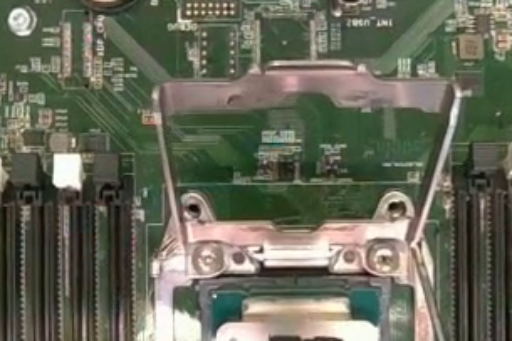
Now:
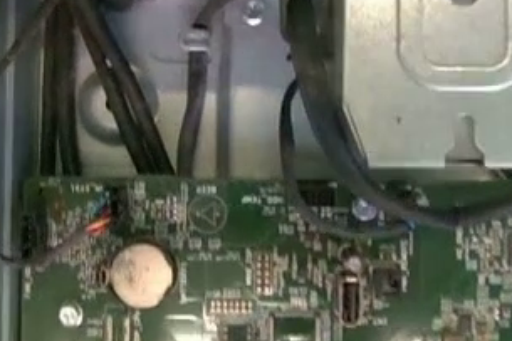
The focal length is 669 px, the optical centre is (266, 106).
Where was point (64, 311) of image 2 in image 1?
[14, 16]
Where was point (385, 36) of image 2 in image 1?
out of view
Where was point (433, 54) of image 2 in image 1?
out of view
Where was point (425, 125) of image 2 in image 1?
out of view
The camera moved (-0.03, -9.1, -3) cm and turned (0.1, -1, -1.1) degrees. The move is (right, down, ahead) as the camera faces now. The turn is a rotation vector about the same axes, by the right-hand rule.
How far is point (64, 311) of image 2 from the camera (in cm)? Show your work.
Match in image 1: (14, 16)
Lens distortion: small
With the camera's turn undone = (14, 16) rotated by (-0.1, 1, 1.1) degrees = (29, 13)
Shift in y = 13 - 311 = -298 px
Pixels from centre = 13 - 106 = -93 px
Depth = (focal length × move down - pixels from centre × move ahead) / shift = (669 × (-9.1) - (-93) × (-3)) / (-298) = (-6087.9 - 279) / (-298) = -6366.9 / (-298) = 21.4 cm
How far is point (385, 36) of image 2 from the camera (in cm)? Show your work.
Match in image 1: out of view, so can't triangulate
Depth by eye ≈ 13.4 cm
